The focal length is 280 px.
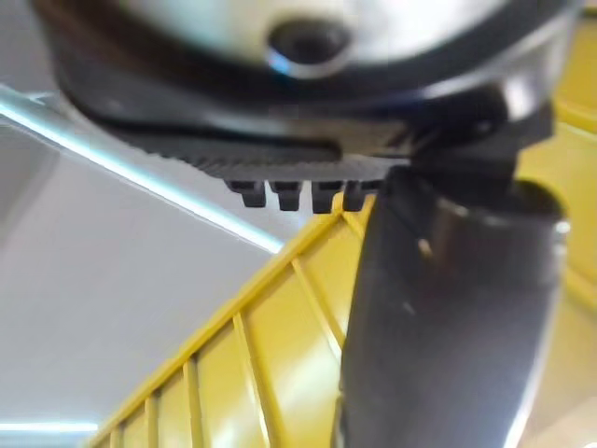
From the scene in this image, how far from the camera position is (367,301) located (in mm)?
65

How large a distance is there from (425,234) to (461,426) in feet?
0.124

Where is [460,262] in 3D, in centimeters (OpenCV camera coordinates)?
(2.7, 0.4, 5.0)

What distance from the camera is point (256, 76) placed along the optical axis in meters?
0.045

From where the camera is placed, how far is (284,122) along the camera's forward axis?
50 millimetres

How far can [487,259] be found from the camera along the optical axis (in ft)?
0.159

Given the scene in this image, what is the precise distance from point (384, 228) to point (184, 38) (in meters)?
0.049

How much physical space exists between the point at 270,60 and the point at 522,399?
0.073m

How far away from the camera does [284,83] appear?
1.81 inches

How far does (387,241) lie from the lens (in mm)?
60

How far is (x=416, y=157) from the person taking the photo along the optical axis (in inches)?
2.27

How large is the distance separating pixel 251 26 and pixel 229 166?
0.098 feet

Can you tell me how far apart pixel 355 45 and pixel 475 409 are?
0.066 m

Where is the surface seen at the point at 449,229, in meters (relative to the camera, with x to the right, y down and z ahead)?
(0.025, -0.002, 0.050)

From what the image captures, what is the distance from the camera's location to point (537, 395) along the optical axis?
0.144m

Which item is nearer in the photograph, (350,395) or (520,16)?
(520,16)

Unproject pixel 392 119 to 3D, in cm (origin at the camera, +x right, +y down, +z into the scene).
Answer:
(1.4, -2.1, 4.8)

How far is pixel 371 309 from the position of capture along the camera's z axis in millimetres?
64

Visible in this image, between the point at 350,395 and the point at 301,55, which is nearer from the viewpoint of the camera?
the point at 301,55

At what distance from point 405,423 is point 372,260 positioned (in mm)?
34
